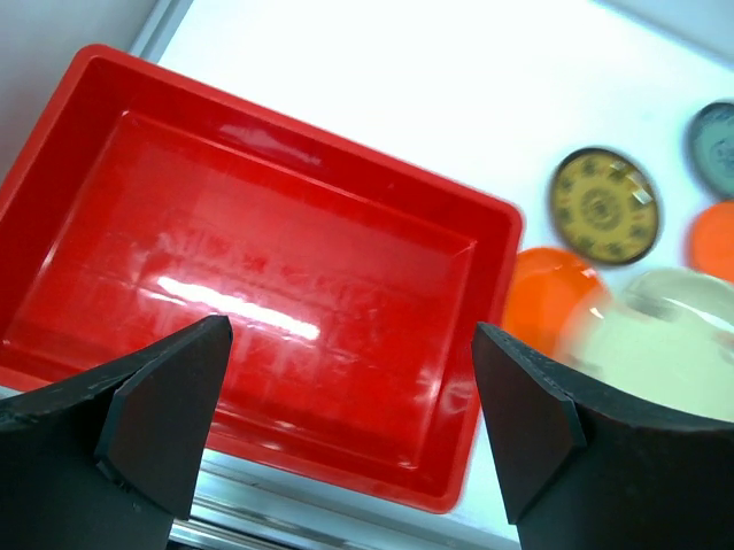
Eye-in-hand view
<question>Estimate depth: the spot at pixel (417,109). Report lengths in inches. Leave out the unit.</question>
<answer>20.8</answer>
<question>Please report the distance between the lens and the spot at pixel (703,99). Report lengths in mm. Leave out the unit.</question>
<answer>619</answer>
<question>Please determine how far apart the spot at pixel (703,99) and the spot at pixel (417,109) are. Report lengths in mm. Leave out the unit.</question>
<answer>418</answer>
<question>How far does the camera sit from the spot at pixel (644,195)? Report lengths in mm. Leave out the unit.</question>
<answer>557</answer>
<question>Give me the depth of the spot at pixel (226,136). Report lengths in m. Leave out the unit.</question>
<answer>0.453</answer>
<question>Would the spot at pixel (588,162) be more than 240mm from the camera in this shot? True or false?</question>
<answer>true</answer>
